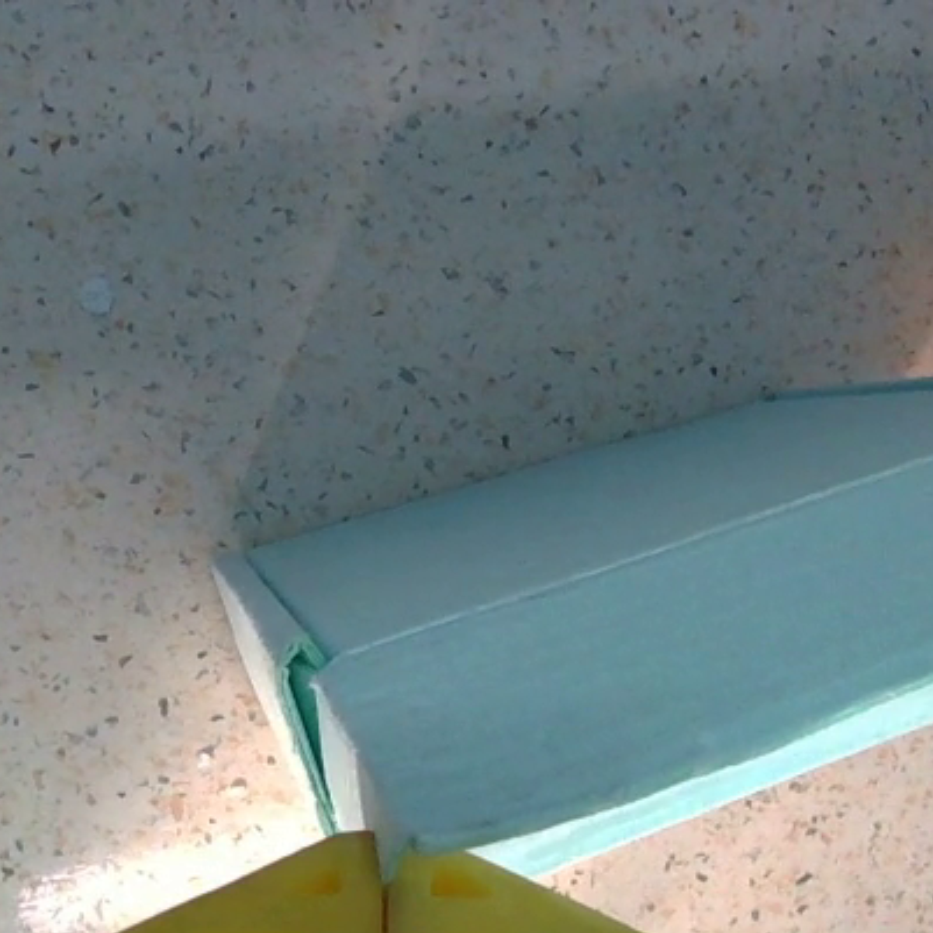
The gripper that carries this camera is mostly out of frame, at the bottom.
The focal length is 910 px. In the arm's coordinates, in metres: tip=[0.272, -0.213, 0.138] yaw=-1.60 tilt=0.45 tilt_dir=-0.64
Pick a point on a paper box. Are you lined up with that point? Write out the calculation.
Paper box: at (526, 668)
Spot straight below the gripper: (256, 665)
Offset right in the image ~ 0.018 m
Offset up in the image ~ 0.021 m
Image right, in the arm's axes = (cos(yaw), sin(yaw)) = (cos(-1.60), sin(-1.60)) = (-0.029, -1.000)
Image up, in the arm's axes = (-sin(yaw), cos(yaw)) = (1.000, -0.029)
Move = offset right * image right + offset up * image up = 0.018 * (-0.029, -1.000) + 0.021 * (1.000, -0.029) = (0.020, -0.019) m
Target = tip + move = (0.272, -0.213) + (0.020, -0.019) = (0.292, -0.232) m
Distance to move = sqrt(0.020**2 + (-0.019)**2) = 0.028 m
Lined up (within 0.02 m)? 0.028 >= 0.02, so no
